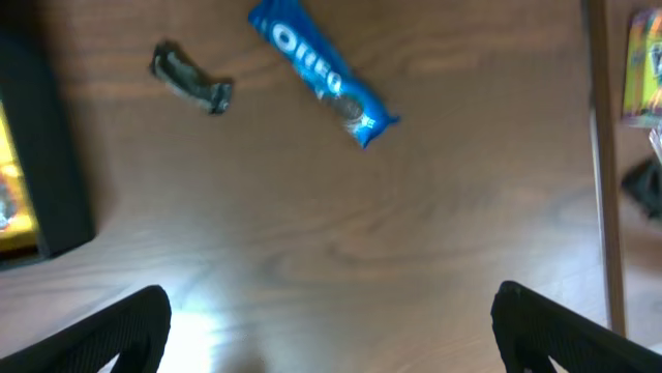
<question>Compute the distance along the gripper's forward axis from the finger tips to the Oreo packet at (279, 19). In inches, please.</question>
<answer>11.3</answer>
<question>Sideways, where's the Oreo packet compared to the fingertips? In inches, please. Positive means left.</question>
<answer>+1.9</answer>
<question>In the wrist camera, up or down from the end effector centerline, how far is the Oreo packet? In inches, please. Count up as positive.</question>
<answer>+3.2</answer>
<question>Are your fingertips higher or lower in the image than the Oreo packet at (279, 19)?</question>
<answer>lower</answer>
